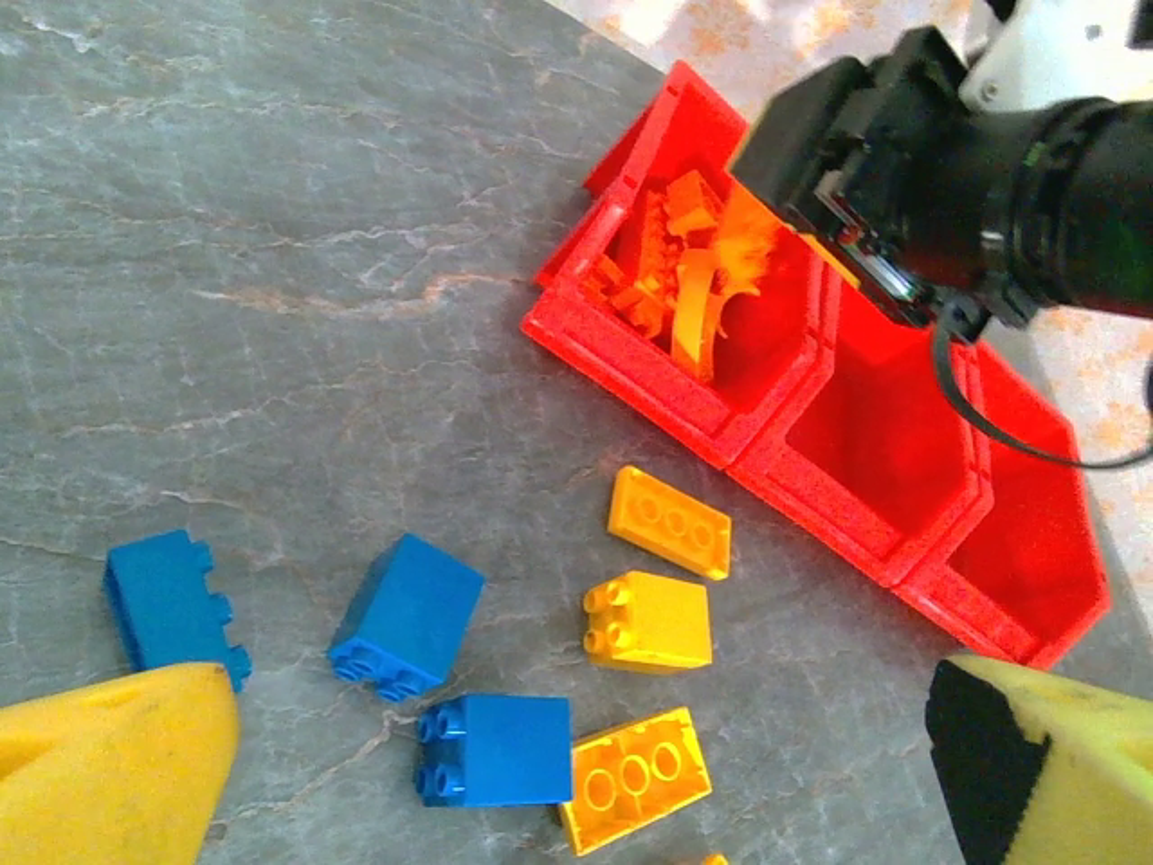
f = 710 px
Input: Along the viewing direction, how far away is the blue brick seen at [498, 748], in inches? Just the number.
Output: 8.6
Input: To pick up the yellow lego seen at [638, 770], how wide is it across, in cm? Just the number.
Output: 3.4
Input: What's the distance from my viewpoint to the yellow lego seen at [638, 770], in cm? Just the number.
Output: 25.6
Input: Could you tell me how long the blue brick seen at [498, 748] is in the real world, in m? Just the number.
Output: 0.048
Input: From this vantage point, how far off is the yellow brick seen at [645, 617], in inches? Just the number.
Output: 10.7
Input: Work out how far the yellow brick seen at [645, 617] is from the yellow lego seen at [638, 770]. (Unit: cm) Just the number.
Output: 5.4
